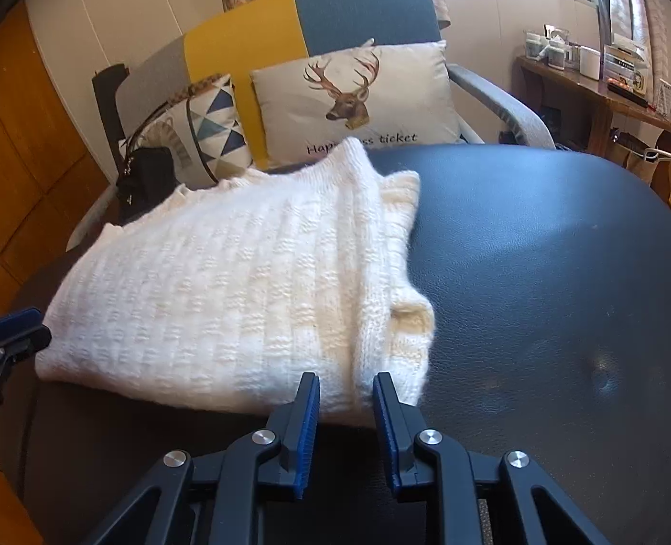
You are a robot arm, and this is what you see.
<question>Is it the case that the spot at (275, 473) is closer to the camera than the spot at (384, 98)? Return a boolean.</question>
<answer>True</answer>
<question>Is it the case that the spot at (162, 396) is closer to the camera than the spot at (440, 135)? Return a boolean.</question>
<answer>True</answer>
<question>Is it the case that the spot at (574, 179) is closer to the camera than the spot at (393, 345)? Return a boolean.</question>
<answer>False</answer>
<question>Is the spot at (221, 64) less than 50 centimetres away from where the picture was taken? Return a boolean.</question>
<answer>False</answer>
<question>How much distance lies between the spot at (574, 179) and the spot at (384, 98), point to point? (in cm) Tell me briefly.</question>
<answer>Somewhere around 51.3 centimetres.</answer>
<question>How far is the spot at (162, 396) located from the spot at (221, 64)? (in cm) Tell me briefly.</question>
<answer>92.2 centimetres</answer>
